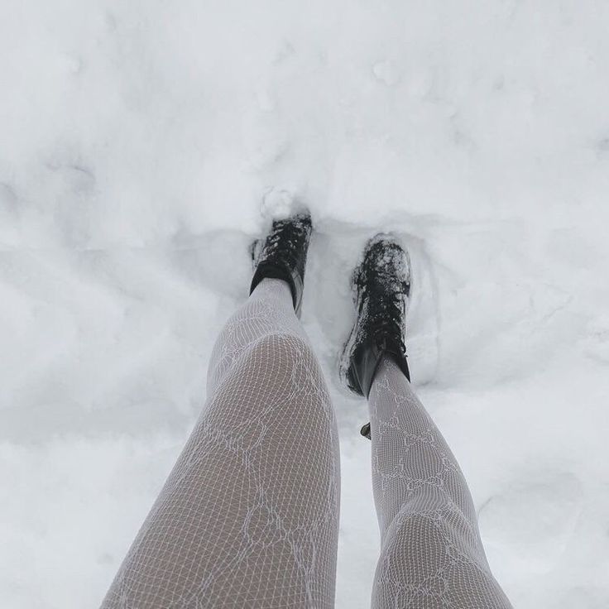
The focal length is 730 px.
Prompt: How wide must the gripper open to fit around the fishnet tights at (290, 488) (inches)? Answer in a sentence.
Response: The fishnet tights at (290, 488) is roughly 11.3 inches across.

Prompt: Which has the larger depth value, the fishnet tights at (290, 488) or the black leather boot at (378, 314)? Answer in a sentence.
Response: Seen from the camera, of the fishnet tights at (290, 488) and the black leather boot at (378, 314) the further one is the black leather boot.

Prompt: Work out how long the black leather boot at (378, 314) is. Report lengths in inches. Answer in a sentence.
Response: The estimate for the length of the black leather boot at (378, 314) is 11.3 inches.

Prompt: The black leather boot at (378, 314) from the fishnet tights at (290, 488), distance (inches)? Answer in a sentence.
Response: Taking depth into account, the black leather boot at (378, 314) and the fishnet tights at (290, 488) are 17.0 inches apart.

